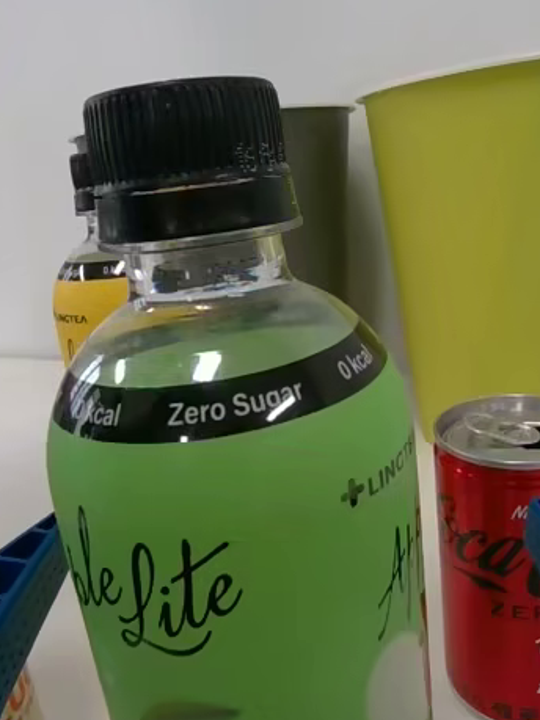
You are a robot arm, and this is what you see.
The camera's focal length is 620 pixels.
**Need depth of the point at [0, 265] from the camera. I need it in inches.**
28.3 inches

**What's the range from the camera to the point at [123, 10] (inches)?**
21.1 inches

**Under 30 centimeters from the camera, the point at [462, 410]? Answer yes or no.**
yes

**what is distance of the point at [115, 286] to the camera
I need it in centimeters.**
22.0 centimeters

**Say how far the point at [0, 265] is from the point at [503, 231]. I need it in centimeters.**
59.6 centimeters

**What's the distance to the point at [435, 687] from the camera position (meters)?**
0.229 meters

